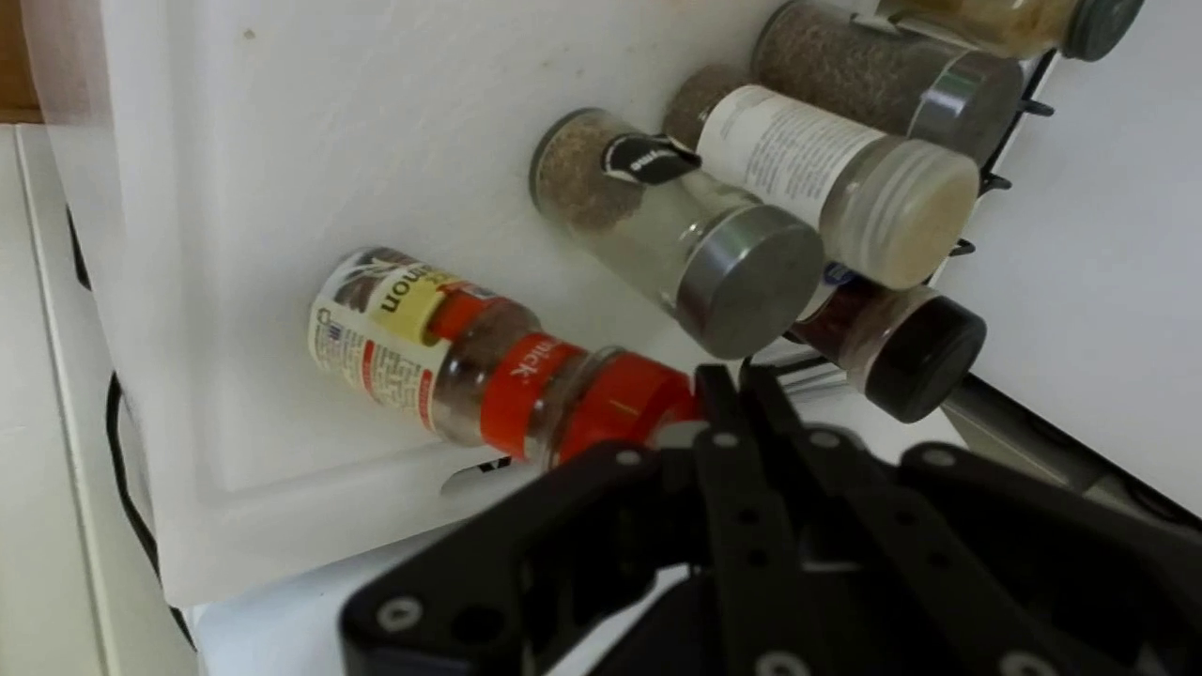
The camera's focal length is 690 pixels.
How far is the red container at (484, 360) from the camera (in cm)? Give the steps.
True span ≈ 4.2 cm
Edges: (468, 446), (527, 309)
Apparent span = √((527 - 468)² + (446 - 309)²) = 149 px
Depth = focal length · true span / apparent span = 690 · 4.2 / 149 = 19.4 cm
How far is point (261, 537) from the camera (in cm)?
25.8
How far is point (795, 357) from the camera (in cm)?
53.0
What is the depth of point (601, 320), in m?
0.303
